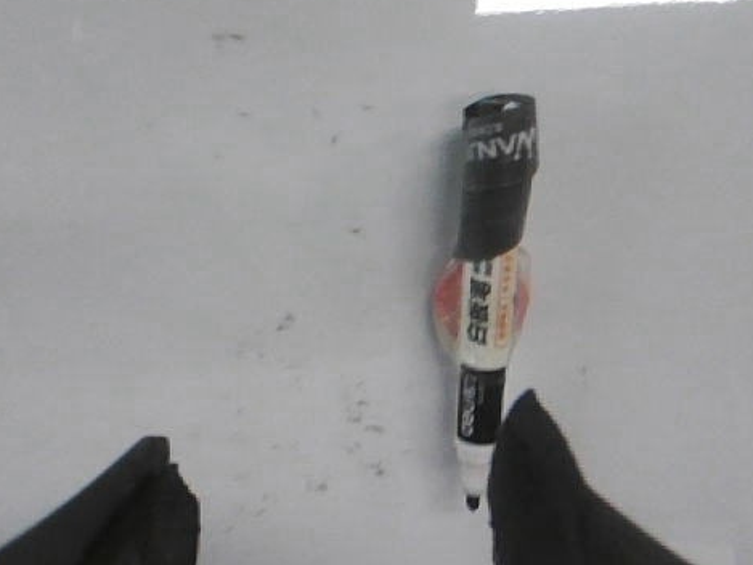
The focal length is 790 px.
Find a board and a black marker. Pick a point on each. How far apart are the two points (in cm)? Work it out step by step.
Board: at (69, 204), depth ≈ 25.5 cm
Black marker: at (488, 300), depth ≈ 22.8 cm
Offset in the image plane ≈ 13.4 cm
Depth offset = 25.5 − 22.8 = 2.7 cm
Distance = √(offset in the image plane² + depth offset²) = √(13.4² + 2.7²) = 13.7 cm
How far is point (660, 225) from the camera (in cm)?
24.1
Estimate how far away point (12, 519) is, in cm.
29.9
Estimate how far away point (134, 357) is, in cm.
27.2
